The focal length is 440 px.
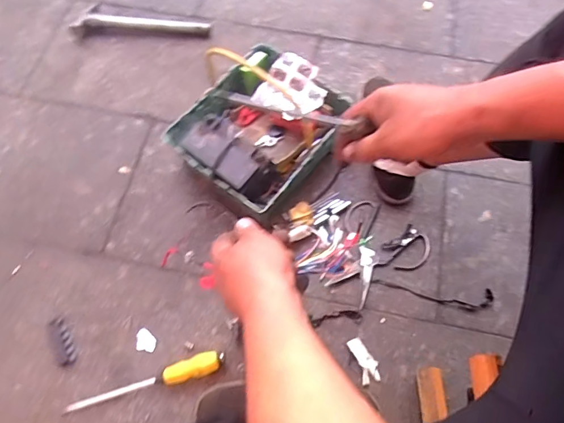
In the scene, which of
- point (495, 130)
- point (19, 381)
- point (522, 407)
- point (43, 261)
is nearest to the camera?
point (522, 407)

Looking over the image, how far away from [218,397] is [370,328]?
0.272 meters

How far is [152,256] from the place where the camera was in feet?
2.616

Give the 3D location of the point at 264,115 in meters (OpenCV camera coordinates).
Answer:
(-0.034, -0.187, 0.856)

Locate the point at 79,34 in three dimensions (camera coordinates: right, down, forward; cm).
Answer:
(-46.1, -40.4, 100.0)

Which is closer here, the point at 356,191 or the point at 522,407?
the point at 522,407

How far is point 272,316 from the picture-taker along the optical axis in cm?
33.6

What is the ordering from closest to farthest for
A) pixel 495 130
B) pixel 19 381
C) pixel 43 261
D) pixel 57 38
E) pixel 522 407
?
pixel 522 407 → pixel 495 130 → pixel 19 381 → pixel 43 261 → pixel 57 38

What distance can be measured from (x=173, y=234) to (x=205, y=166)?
0.148 meters

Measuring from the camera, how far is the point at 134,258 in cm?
79.7

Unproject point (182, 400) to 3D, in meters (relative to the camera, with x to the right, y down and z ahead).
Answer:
(-0.157, 0.299, 0.695)

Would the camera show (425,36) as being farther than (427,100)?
Yes

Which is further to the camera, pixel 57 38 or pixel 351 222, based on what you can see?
pixel 57 38

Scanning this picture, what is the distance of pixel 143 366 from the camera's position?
2.345ft

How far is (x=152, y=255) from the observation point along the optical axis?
79.8cm

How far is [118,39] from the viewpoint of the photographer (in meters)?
1.004

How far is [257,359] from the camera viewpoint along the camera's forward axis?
315 millimetres

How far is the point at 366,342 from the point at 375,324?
3.4cm

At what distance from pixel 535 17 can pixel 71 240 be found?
3.788 ft

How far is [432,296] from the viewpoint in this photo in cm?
76.3

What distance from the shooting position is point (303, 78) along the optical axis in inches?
32.68

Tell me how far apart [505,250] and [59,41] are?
1046 mm

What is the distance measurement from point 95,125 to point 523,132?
2.680 feet
